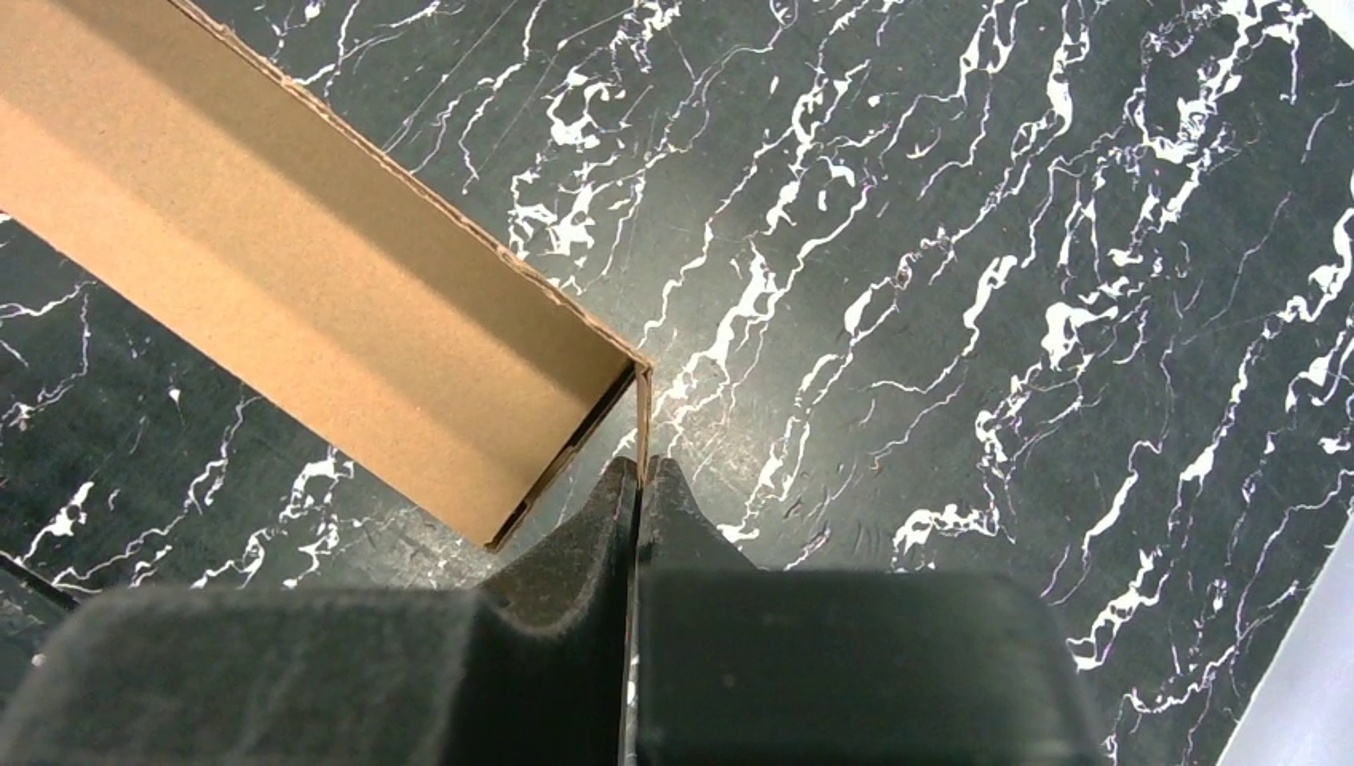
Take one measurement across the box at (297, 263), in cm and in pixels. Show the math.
True size ≈ 6.3 cm
Opposite edges: (225, 366), (377, 152)
Size in pixels = sqrt((377 - 225)^2 + (366 - 152)^2) = 262 px
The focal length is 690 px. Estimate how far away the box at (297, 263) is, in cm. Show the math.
Distance from the camera = focal length * true size / size in pixels = 690 * 6.3 / 262 = 16.6 cm
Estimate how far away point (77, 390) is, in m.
0.312
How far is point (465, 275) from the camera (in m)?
0.164
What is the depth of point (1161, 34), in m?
0.429
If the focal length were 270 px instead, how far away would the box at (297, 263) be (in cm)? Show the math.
Distance from the camera = focal length * true size / size in pixels = 270 * 6.3 / 262 = 6.5 cm
